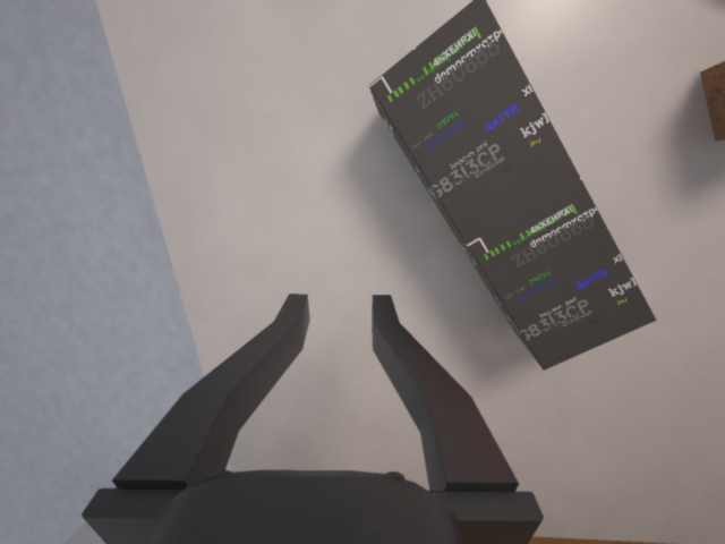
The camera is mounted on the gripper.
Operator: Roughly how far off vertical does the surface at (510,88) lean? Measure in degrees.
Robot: 90
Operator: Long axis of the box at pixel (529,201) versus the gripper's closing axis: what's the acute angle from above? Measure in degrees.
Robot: 55
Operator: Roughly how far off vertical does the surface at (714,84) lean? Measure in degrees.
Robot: 0
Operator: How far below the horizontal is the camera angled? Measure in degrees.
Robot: 73
